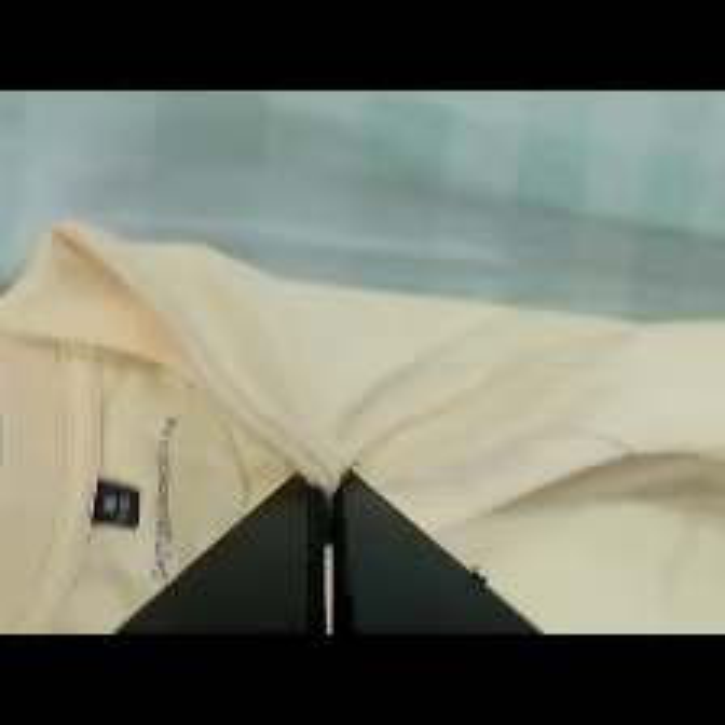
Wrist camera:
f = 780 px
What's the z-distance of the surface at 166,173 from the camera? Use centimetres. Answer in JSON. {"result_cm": 26.6}
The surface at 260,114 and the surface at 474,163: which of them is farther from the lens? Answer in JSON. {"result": "surface at 474,163"}
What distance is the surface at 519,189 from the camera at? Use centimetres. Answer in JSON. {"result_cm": 33.6}
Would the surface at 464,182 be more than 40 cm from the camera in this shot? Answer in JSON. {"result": false}
